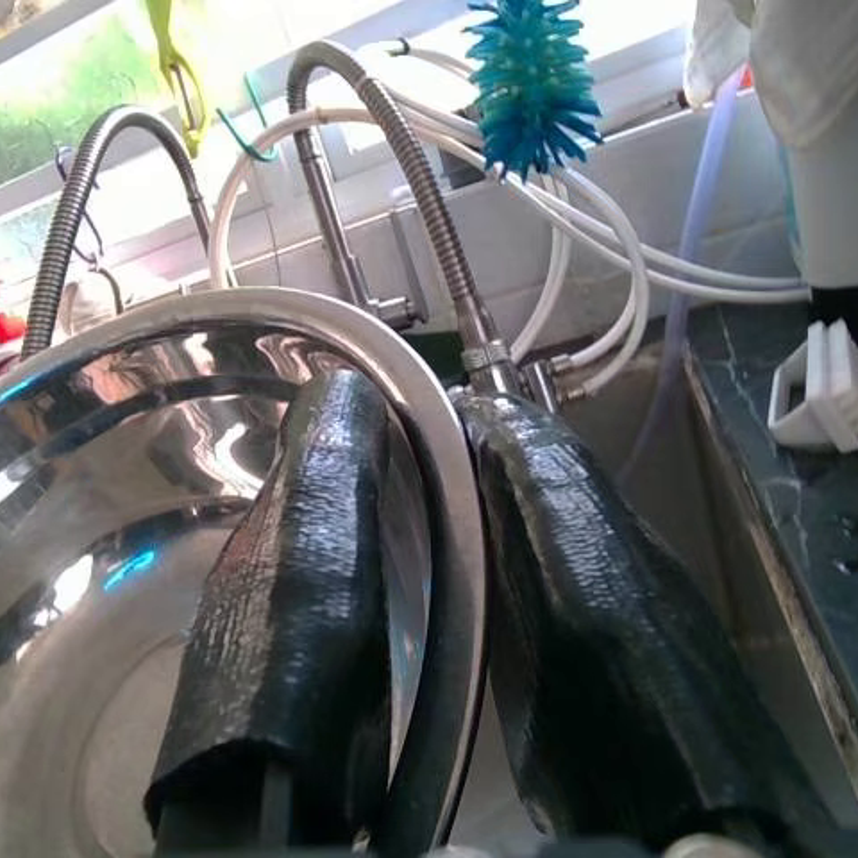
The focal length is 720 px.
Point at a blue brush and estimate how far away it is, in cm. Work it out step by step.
Position in the image: (535, 99)
Opposite edges: (479, 95), (586, 74)
Apparent size = √((586 - 479)² + (95 - 74)²) = 109 px
Physical size ≈ 4.8 cm
Depth = focal length · physical size / apparent size = 720 · 4.8 / 109 = 31.7 cm
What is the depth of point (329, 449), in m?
0.073
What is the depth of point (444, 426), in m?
0.096
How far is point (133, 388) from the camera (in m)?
0.160
